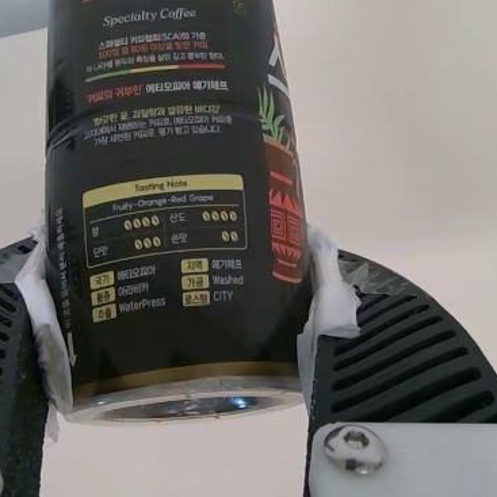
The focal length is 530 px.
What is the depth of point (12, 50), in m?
0.399
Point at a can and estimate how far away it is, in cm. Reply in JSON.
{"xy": [178, 257], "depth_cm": 9.7}
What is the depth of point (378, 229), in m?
0.269
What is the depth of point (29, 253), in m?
0.109
